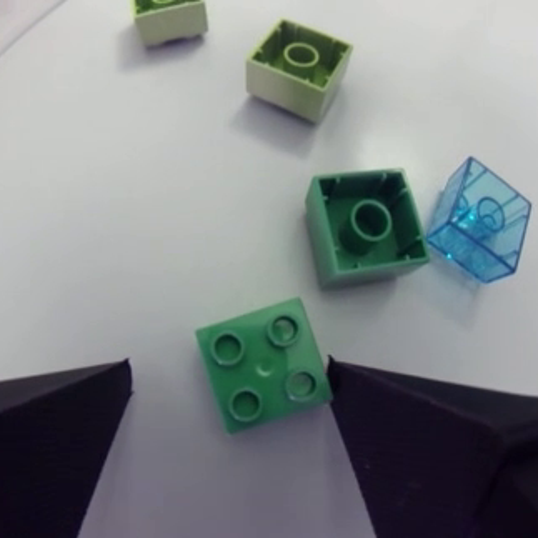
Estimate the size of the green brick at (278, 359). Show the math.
Physical size ≈ 3.1 cm
Endpoints: (211, 383), (316, 347)
Size in the image = √((316 − 211)² + (383 − 347)²) = 111 px
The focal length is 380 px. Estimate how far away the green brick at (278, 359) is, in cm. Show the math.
Depth = focal length × physical size / size in the image = 380 × 3.1 / 111 = 10.6 cm
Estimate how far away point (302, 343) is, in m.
0.102
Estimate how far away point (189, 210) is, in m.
0.133
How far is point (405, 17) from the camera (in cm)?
15.6
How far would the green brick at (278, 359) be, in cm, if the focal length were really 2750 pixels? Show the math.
Depth = focal length × physical size / size in the image = 2750 × 3.1 / 111 = 76.8 cm
